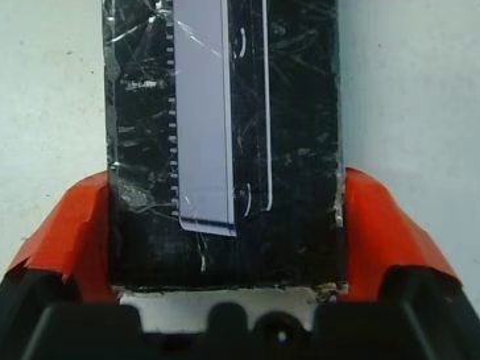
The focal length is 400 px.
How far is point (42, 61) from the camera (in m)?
0.148
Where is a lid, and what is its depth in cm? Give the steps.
Location: (222, 82)
Edges: (106, 88), (337, 80)
Apparent span = √((337 − 106)² + (88 − 80)²) = 231 px
Real span ≈ 6.0 cm
Distance from the camera = focal length × real span ÷ apparent span = 400 × 6.0 ÷ 231 = 10.4 cm
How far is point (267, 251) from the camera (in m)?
0.101
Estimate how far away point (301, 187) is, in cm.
10.2
